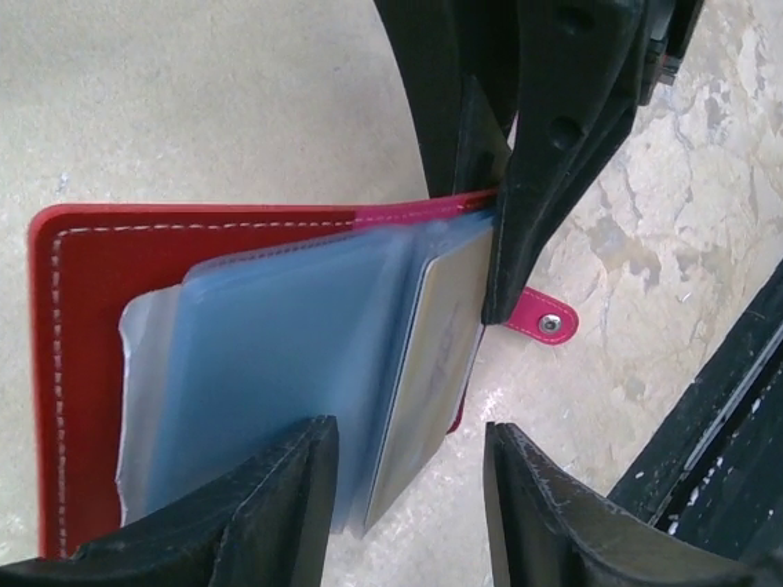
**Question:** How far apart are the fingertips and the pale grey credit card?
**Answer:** 3.1 cm

